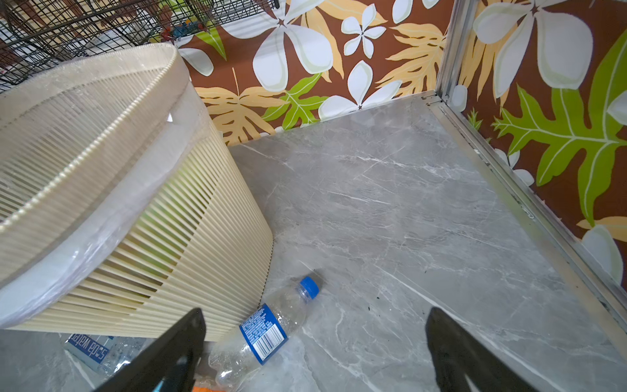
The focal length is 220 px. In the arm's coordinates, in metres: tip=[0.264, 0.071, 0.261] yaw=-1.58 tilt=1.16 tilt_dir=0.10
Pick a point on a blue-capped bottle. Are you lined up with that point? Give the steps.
Blue-capped bottle: pixel (253, 340)
Spot straight below the gripper: (357, 363)
Error right in the picture ≈ -0.119 m
Error up in the picture ≈ 0.020 m
Picture right, in the arm's axes = (cos(yaw), sin(yaw)) = (cos(-1.58), sin(-1.58)) = (-0.009, -1.000)
Picture up, in the arm's axes = (-sin(yaw), cos(yaw)) = (1.000, -0.009)
Move = error right * picture right + error up * picture up = -0.119 * (-0.009, -1.000) + 0.020 * (1.000, -0.009) = (0.021, 0.119) m
New position = tip + move = (0.264, 0.071) + (0.021, 0.119) = (0.285, 0.190) m
Distance to move = sqrt(0.021^2 + 0.119^2) = 0.121 m
Lined up (within 0.02 m)? 0.121 >= 0.02, so no
